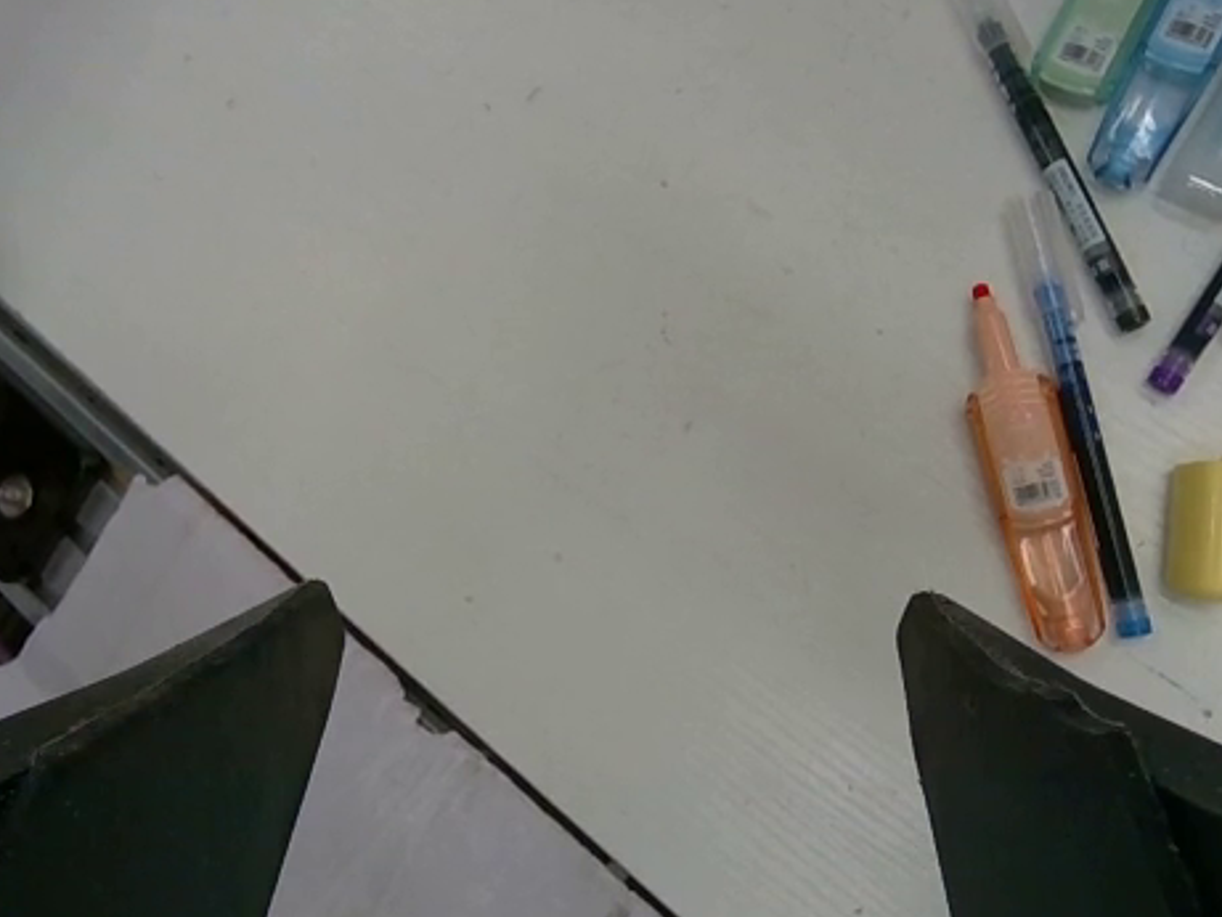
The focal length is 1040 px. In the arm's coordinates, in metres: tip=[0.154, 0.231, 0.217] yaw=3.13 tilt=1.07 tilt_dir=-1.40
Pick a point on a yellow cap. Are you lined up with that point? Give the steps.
Yellow cap: at (1210, 502)
Where the gripper would land if it went straight down: (840, 644)
Gap right in the picture ≈ 0.109 m
Gap up in the picture ≈ 0.039 m
Picture right, in the arm's axes = (cos(yaw), sin(yaw)) = (cos(3.13), sin(3.13)) = (-1.000, 0.012)
Picture up, in the arm's axes = (-sin(yaw), cos(yaw)) = (-0.012, -1.000)
Move = gap right × picture right + gap up × picture up = 0.109 × (-1.000, 0.012) + 0.039 × (-0.012, -1.000) = (-0.109, -0.038) m
Target = tip + move = (0.154, 0.231) + (-0.109, -0.038) = (0.045, 0.193) m
Distance to move = √((-0.109)² + (-0.038)²) = 0.115 m
Lined up (within 0.02 m)? 0.115 ≥ 0.02, so no
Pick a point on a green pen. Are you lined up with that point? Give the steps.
Green pen: at (1093, 35)
Where the gripper would land if it went straight down: (840, 644)
Gap right in the picture ≈ 0.086 m
Gap up in the picture ≈ 0.187 m
Picture right, in the arm's axes = (cos(yaw), sin(yaw)) = (cos(3.13), sin(3.13)) = (-1.000, 0.012)
Picture up, in the arm's axes = (-sin(yaw), cos(yaw)) = (-0.012, -1.000)
Move = gap right × picture right + gap up × picture up = 0.086 × (-1.000, 0.012) + 0.187 × (-0.012, -1.000) = (-0.088, -0.186) m
Target = tip + move = (0.154, 0.231) + (-0.088, -0.186) = (0.066, 0.045) m
Distance to move = √((-0.088)² + (-0.186)²) = 0.206 m
Lined up (within 0.02 m)? 0.206 ≥ 0.02, so no
